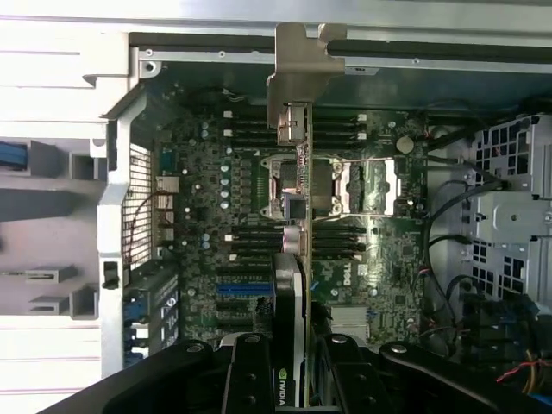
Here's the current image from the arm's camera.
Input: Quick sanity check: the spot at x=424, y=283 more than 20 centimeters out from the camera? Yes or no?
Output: Yes
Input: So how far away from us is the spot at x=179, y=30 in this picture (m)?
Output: 0.396 meters
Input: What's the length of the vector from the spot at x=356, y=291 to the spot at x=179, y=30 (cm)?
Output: 37.1 centimeters
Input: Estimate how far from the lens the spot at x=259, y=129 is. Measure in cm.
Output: 38.2 centimeters
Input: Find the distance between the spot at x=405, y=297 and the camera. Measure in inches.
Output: 15.7 inches
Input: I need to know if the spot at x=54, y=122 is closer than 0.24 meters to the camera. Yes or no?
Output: No
